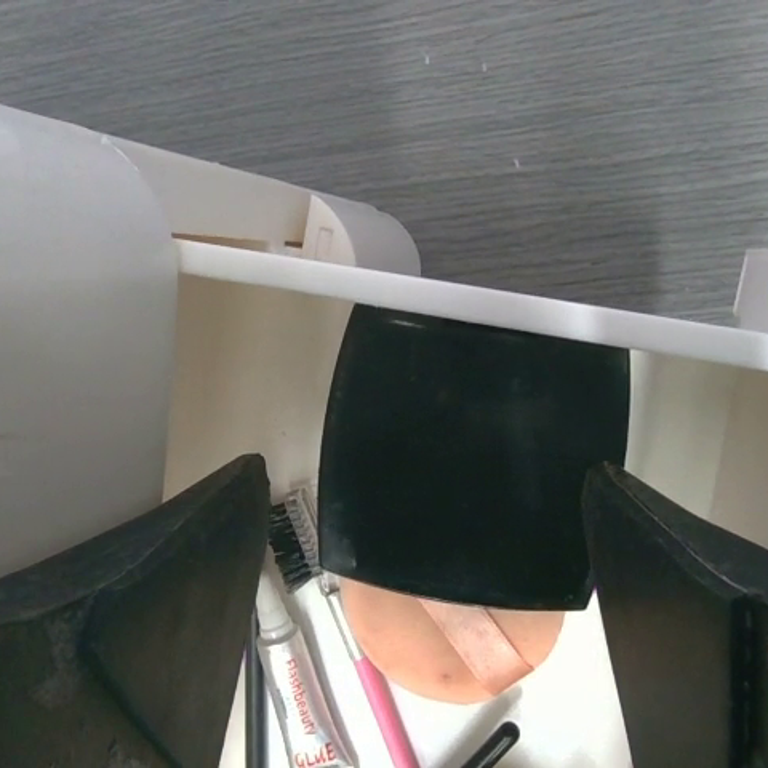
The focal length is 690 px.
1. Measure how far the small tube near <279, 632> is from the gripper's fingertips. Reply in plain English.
It's 3 inches.
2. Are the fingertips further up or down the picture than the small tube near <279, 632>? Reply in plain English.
The fingertips are further up in the picture.
